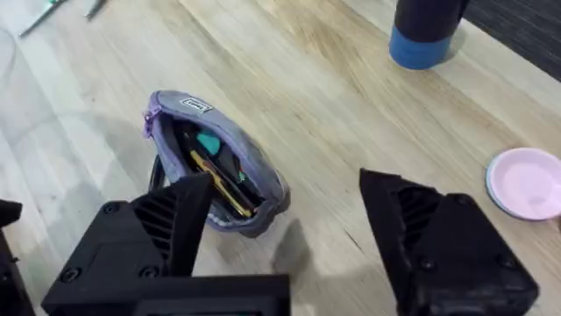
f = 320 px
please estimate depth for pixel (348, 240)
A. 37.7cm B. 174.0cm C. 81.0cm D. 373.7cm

A.

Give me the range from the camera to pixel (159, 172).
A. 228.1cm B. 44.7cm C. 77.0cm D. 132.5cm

B.

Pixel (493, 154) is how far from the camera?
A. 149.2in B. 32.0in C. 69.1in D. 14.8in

D.

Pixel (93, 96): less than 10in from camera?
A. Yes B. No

B.

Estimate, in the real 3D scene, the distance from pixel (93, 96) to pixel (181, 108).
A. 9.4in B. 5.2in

A.

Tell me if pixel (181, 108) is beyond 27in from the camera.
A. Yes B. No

B.

